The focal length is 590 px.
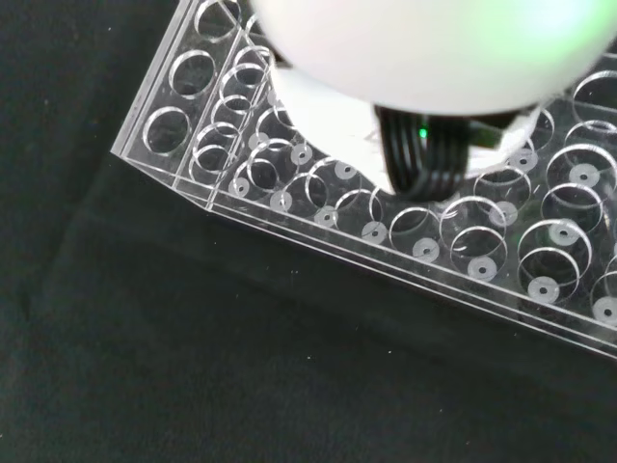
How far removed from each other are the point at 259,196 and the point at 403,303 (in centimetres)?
8.3

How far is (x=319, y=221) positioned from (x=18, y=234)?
0.548ft

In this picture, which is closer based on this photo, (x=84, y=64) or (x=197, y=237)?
(x=197, y=237)

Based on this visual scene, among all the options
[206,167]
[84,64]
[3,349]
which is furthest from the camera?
[84,64]

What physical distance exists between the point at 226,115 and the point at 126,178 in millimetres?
72

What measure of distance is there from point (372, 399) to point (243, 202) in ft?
0.350

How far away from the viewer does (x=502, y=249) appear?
23.5 centimetres

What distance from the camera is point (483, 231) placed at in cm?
23.9

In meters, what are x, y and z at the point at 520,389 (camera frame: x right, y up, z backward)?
(0.079, -0.060, -0.225)

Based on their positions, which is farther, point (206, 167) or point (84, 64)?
point (84, 64)

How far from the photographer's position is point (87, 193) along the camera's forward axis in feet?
1.012

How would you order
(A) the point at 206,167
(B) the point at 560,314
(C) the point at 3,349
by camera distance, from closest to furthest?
1. (B) the point at 560,314
2. (A) the point at 206,167
3. (C) the point at 3,349

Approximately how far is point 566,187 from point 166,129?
0.518 feet

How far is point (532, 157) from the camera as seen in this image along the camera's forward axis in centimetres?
23.9

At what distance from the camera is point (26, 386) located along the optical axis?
0.291 m

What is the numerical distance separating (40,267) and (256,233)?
0.120m

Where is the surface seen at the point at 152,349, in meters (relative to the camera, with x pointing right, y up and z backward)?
(-0.074, -0.055, -0.276)

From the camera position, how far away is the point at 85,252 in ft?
0.985

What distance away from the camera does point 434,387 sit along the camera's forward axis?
23.5cm

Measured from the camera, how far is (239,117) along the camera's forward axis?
0.910 feet

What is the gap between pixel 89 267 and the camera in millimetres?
297

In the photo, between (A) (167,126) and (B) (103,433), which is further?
(B) (103,433)

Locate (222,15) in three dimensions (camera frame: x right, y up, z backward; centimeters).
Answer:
(-3.6, 8.8, -24.0)
